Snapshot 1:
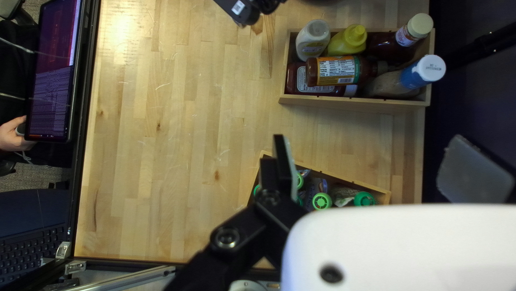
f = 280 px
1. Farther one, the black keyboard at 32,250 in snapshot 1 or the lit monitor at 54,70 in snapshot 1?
The black keyboard.
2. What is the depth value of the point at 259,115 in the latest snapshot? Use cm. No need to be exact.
Approx. 64 centimetres.
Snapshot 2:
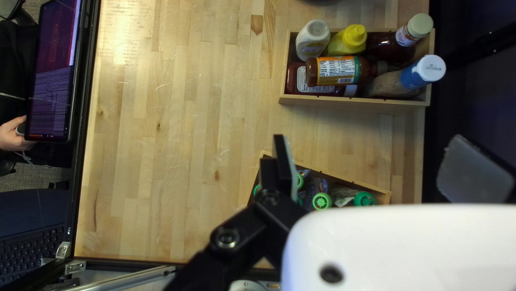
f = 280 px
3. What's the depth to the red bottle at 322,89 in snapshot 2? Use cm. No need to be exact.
Approx. 56 centimetres.
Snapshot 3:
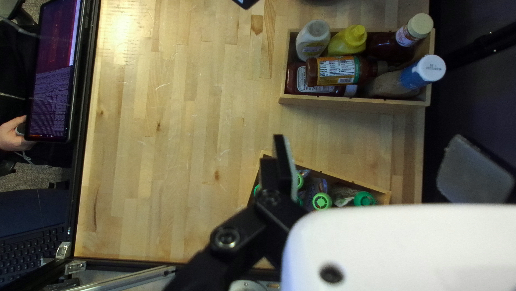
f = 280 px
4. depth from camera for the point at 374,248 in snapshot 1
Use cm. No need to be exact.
Approx. 8 centimetres.
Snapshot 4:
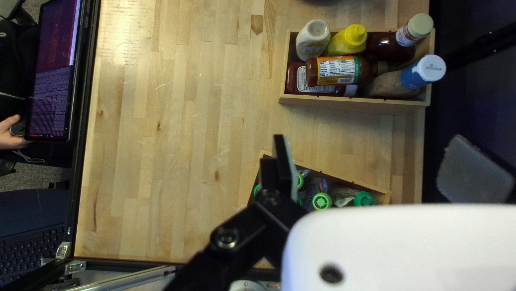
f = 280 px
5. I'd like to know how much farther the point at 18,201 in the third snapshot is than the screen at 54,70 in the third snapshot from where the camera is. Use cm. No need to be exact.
Approx. 15 centimetres.
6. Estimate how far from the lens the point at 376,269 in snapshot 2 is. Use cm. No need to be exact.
Approx. 7 centimetres.
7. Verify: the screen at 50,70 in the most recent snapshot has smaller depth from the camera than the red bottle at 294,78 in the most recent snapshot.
No.
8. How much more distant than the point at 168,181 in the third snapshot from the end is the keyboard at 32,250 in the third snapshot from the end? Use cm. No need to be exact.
Approx. 16 centimetres.
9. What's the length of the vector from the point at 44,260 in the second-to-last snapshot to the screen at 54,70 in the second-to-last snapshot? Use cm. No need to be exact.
Approx. 43 centimetres.
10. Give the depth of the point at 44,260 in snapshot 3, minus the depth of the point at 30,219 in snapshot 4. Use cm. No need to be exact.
-23 centimetres.
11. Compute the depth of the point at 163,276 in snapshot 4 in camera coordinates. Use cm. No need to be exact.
Approx. 58 centimetres.
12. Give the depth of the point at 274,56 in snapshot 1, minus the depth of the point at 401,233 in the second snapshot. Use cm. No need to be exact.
57 centimetres.
